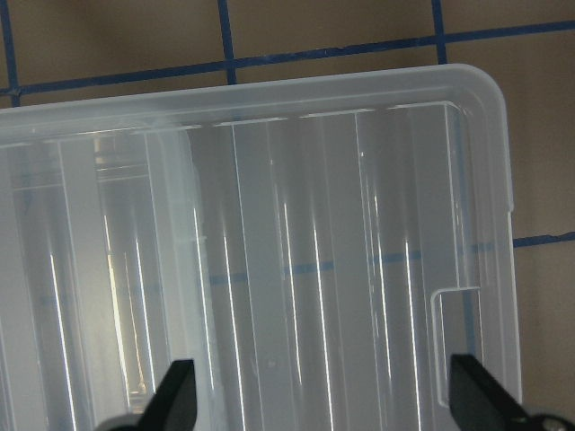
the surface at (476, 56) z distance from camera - 46.7 cm.
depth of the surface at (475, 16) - 46.5 cm.
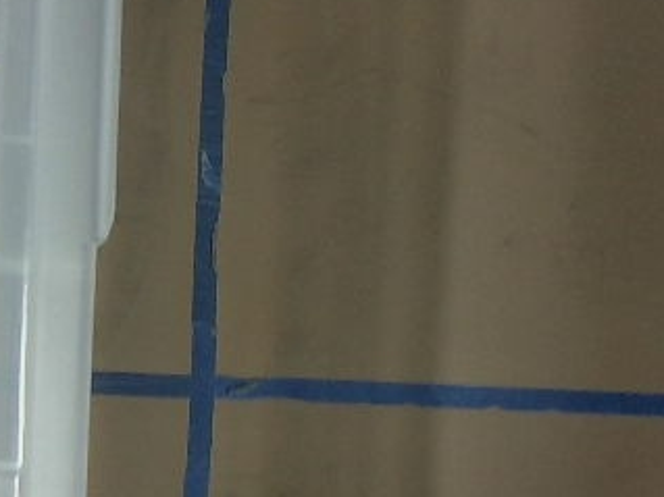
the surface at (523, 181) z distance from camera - 40.5 cm.
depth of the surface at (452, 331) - 40.8 cm.
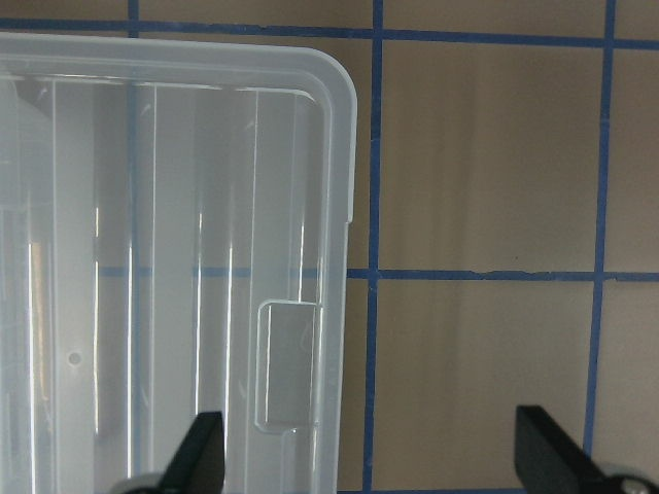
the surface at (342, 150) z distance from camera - 29.0 cm.
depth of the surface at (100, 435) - 49.2 cm.
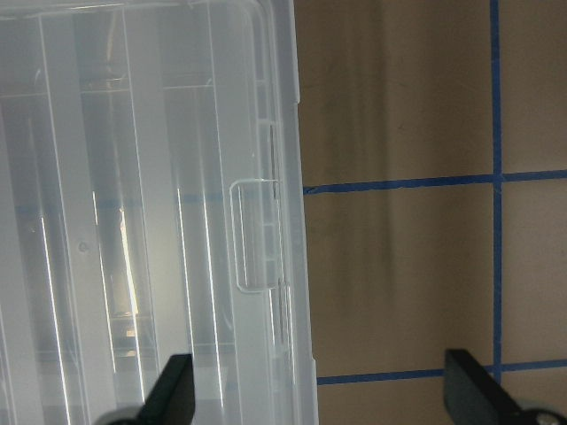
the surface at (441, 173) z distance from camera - 48.9 cm.
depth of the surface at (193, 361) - 49.1 cm.
